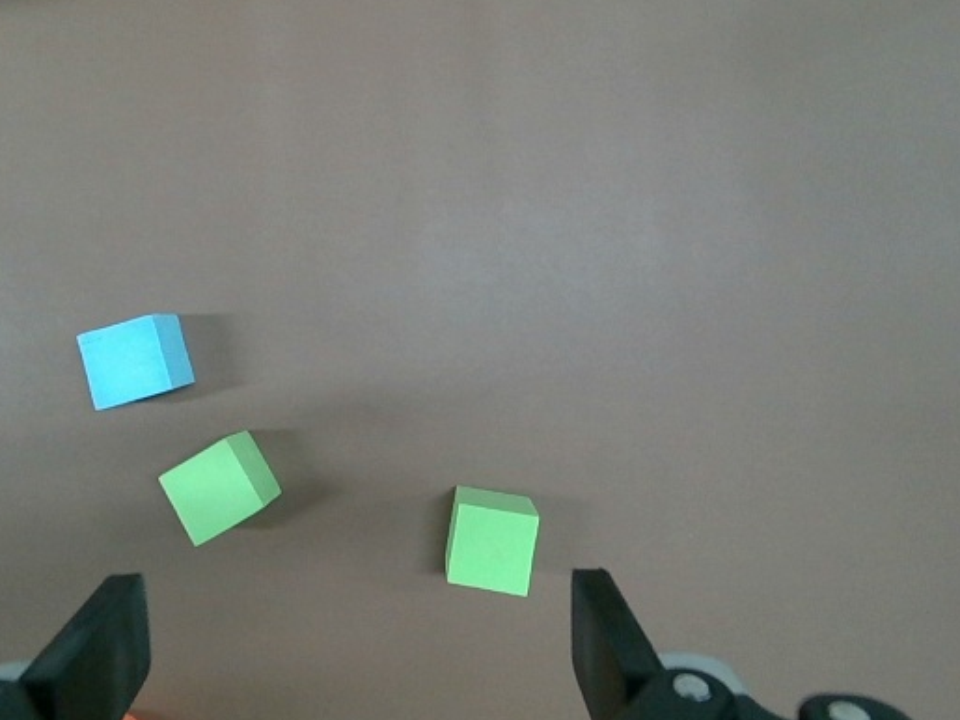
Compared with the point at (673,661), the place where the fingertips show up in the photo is higher.
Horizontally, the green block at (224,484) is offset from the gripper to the left.
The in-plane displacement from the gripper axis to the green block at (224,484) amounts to 121 mm to the left and 103 mm down.
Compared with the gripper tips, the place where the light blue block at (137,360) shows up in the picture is higher.
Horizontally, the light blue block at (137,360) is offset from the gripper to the left.
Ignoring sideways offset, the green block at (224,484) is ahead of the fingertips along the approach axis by 355 mm.
